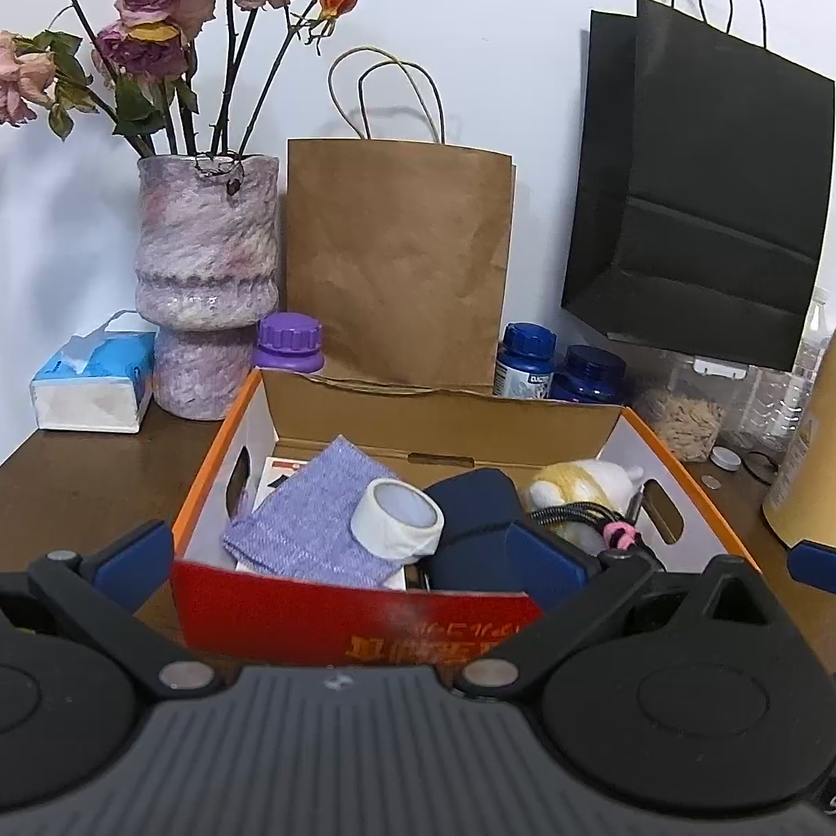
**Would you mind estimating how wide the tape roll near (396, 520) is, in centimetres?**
about 5.0 cm

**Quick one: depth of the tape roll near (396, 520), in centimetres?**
about 28.0 cm

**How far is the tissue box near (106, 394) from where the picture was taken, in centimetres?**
about 42.2 cm

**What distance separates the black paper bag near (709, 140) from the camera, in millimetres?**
about 335 mm

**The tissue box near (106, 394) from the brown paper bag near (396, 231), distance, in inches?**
about 11.4 in

